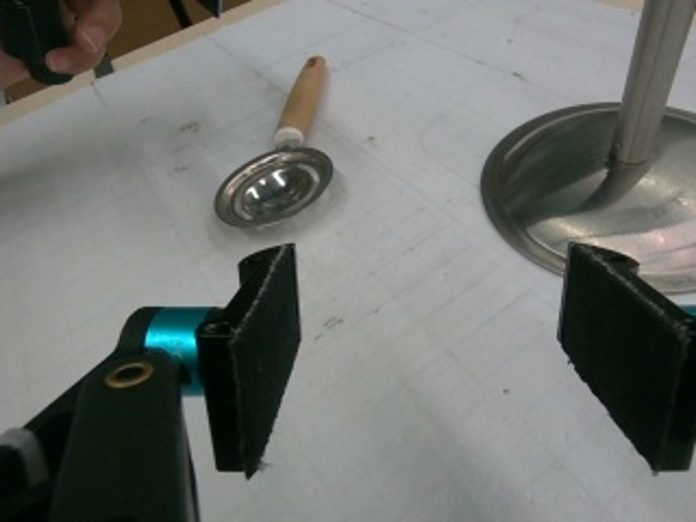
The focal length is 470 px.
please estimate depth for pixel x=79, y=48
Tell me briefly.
About 27.7 cm.
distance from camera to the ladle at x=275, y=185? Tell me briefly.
About 28.6 cm from the camera.
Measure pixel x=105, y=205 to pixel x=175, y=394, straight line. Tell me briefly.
Approximately 31.2 cm.
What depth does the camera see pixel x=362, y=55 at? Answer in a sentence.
Pixel x=362, y=55 sits about 40.6 cm away.
